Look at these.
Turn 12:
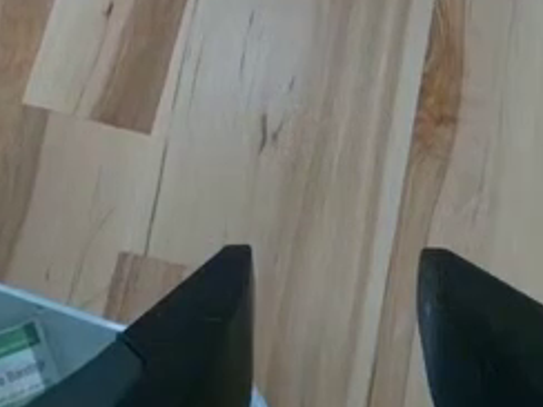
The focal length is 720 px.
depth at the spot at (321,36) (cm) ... 25.4
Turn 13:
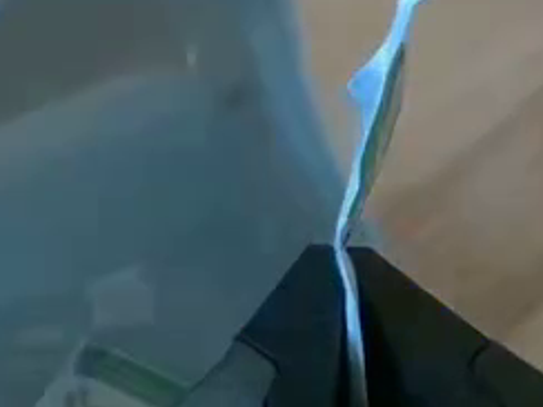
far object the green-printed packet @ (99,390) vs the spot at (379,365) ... green-printed packet @ (99,390)
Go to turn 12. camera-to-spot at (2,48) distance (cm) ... 24.1
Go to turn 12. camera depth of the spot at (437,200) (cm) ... 24.8
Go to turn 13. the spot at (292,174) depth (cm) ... 17.1
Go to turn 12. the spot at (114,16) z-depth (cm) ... 24.7
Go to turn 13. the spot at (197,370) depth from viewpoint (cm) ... 16.5
